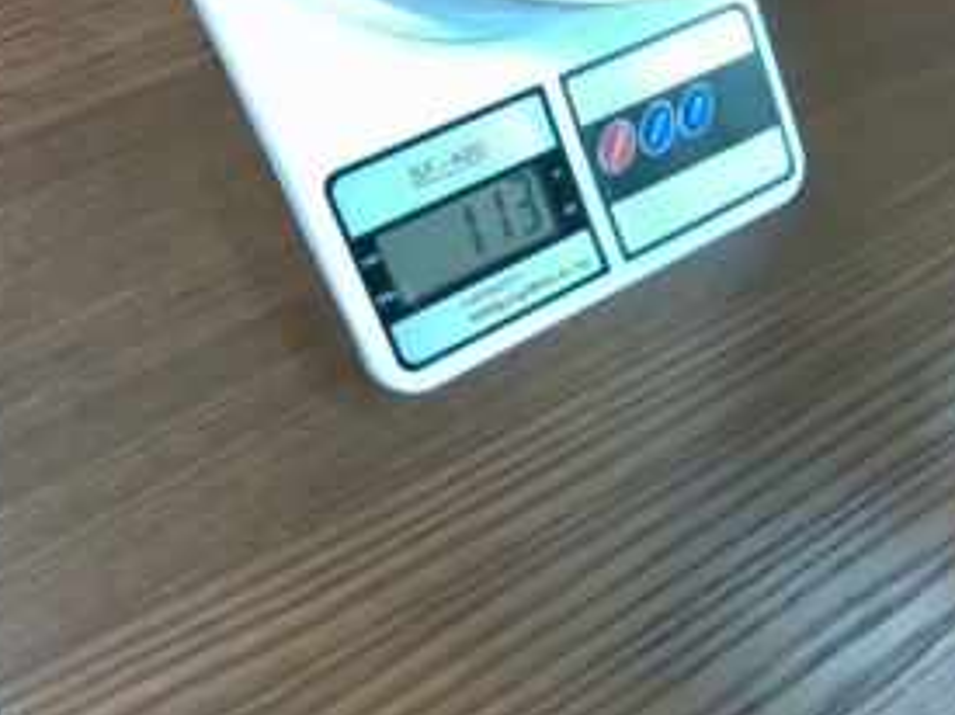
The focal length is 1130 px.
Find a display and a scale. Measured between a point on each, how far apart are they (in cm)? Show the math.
Display: at (494, 223), depth ≈ 30.1 cm
Scale: at (515, 157), depth ≈ 30.2 cm
Gap in the image plane ≈ 1.9 cm
Depth gap = 30.2 − 30.1 = 0.1 cm
Total distance = √(gap in the image plane² + depth gap²) = √(1.9² + 0.1²) = 1.9 cm
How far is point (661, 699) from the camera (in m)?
0.341
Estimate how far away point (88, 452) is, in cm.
27.5
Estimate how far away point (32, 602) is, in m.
0.269
